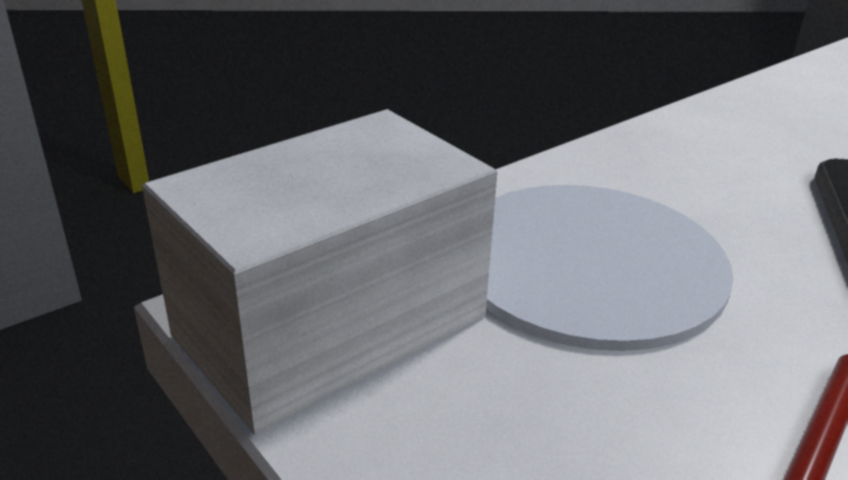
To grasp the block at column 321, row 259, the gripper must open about 10 cm.
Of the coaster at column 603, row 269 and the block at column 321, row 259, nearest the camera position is the block.
